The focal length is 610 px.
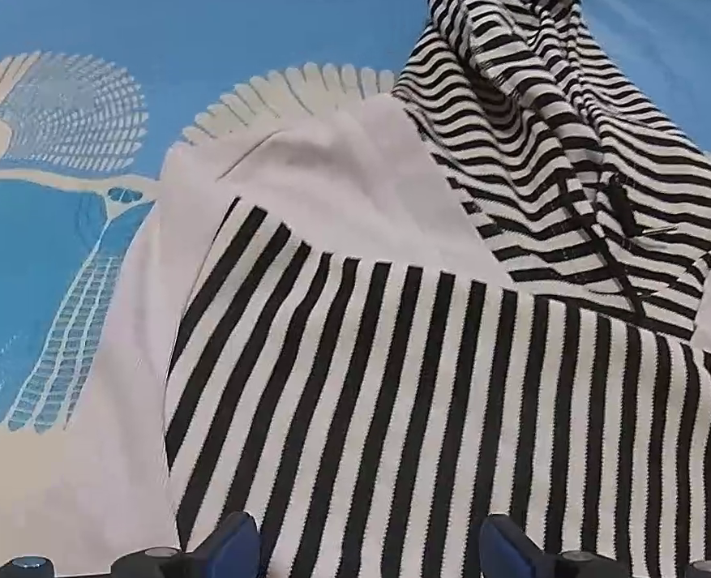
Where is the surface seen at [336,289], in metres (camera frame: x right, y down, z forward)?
(-0.009, 0.000, 0.291)

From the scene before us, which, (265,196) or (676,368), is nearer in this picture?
(676,368)

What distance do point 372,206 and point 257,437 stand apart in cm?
14.9

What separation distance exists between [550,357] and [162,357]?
0.585 feet

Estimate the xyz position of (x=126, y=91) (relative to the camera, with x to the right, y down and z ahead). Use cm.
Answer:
(-16.8, -15.0, 40.5)

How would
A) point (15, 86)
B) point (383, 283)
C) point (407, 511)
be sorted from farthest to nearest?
point (15, 86), point (383, 283), point (407, 511)

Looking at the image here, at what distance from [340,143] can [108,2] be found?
342 millimetres

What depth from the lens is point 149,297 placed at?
0.270 metres

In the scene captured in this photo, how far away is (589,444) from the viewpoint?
9.75 inches

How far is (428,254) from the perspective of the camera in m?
0.313

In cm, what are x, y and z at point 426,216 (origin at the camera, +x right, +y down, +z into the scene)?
(3.9, -4.0, 32.9)

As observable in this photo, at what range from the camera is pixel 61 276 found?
0.296m

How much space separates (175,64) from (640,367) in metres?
0.383

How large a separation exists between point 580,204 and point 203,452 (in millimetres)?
247

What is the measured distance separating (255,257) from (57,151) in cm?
18.2

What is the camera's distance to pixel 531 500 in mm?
230

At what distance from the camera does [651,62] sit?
0.510 metres

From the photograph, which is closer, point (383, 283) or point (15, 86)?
point (383, 283)

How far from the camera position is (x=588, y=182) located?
1.151 ft

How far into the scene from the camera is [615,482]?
9.34 inches

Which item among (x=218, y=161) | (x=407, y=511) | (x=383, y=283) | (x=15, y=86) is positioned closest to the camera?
(x=407, y=511)

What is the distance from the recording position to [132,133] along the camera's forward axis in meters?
0.373

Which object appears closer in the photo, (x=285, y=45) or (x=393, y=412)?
(x=393, y=412)
